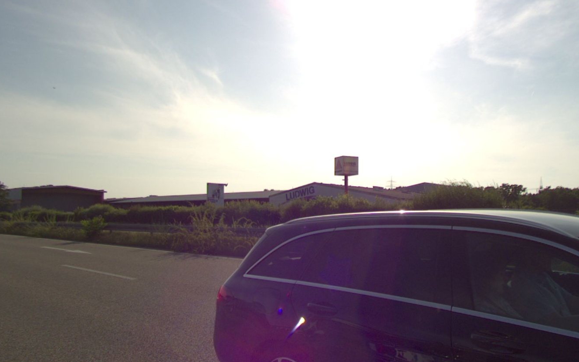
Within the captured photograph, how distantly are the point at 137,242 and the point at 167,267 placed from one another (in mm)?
7750

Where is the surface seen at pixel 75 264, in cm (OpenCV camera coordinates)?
(-613, 233, 1260)

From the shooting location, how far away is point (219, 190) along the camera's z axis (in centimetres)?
7094

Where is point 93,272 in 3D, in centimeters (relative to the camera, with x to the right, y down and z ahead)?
(-476, 217, 1072)

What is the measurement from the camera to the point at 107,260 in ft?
43.2

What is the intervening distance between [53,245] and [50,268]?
950cm

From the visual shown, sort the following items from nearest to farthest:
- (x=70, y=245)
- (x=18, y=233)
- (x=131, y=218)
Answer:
(x=70, y=245)
(x=18, y=233)
(x=131, y=218)

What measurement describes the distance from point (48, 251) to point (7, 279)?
299 inches

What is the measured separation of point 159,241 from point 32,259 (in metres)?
4.66

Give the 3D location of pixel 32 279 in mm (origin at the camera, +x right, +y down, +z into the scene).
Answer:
(-5725, 2152, 9836)

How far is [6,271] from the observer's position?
446 inches

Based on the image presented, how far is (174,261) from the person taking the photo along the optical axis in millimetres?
12649

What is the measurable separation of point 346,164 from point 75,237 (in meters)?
31.9

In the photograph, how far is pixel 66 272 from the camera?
1066 cm

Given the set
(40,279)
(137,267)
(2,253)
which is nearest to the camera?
(40,279)

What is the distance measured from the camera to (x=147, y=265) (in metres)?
11.8

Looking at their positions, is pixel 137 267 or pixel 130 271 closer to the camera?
pixel 130 271

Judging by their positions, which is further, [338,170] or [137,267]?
[338,170]

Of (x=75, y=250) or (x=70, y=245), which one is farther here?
(x=70, y=245)

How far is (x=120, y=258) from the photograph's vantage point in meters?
13.8

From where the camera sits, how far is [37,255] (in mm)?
15536

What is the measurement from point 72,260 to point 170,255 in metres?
2.88

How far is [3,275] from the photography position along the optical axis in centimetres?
1064
